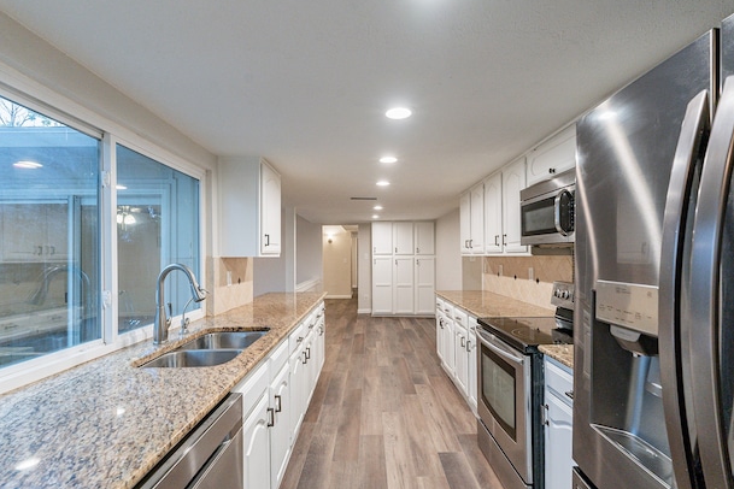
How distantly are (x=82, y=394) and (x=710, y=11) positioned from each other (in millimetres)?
2579

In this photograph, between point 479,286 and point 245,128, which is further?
point 479,286

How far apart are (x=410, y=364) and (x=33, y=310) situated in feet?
12.2

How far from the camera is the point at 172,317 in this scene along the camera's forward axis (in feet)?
7.91

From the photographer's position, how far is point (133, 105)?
1.87 meters

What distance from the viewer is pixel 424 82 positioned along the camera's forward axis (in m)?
1.65

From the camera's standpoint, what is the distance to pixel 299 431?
2643 millimetres

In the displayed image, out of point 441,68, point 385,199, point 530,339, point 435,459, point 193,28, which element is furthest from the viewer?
point 385,199

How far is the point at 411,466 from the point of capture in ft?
7.35

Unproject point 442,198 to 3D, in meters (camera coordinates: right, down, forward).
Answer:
(1.08, -0.66, 4.89)

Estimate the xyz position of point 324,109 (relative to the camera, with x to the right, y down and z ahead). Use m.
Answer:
(-0.24, -0.76, 1.93)

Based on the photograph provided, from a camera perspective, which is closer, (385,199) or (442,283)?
(385,199)

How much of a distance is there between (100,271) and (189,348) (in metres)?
0.65

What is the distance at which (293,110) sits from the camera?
1.94 metres

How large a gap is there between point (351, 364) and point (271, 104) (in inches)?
134

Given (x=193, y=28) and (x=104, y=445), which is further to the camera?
(x=193, y=28)

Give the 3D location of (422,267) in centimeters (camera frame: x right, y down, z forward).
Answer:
(122, 52, 755)

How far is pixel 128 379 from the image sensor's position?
1.37 metres

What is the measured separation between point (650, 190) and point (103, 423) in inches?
60.3

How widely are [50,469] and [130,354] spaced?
3.44ft

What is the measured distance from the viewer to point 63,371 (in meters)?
1.49

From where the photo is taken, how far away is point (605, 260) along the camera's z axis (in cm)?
83

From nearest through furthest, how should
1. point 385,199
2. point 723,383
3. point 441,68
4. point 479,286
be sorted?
point 723,383, point 441,68, point 385,199, point 479,286
